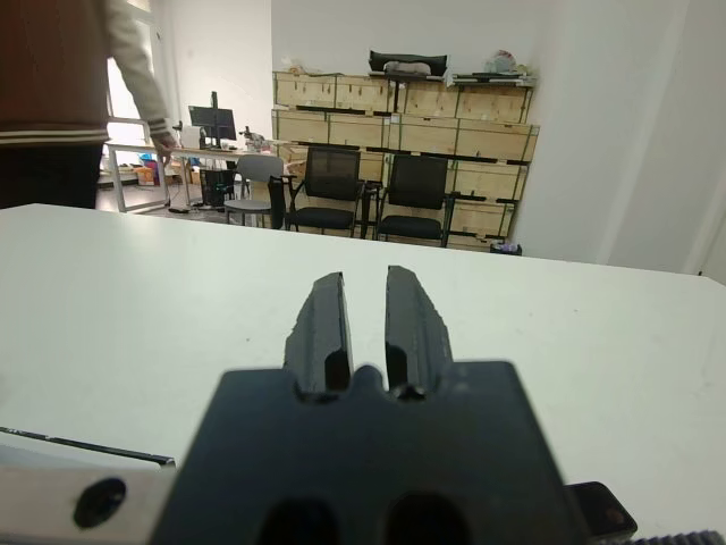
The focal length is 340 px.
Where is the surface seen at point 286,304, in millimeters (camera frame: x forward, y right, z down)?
(370, -98, 15)

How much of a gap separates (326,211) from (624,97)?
2.092 m

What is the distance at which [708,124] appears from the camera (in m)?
2.010

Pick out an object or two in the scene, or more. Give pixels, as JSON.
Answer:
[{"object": "person", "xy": [56, 92]}]

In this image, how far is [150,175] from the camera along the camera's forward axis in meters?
3.919

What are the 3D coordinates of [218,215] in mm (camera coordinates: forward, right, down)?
(3522, -1640, -795)

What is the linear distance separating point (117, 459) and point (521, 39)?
10.906ft

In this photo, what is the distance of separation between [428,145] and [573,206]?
116.1cm

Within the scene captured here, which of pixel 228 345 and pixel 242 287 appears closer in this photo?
pixel 228 345

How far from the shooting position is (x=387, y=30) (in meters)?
2.658

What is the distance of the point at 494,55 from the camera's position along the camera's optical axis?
258.4cm

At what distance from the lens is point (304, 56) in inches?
111.16

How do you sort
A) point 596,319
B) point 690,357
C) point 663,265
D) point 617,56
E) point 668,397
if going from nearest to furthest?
point 668,397, point 690,357, point 596,319, point 617,56, point 663,265

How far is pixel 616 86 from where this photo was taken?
2109mm

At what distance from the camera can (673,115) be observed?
204.7 cm

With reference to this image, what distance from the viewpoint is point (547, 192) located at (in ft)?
7.932

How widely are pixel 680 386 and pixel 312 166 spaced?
2.650 metres
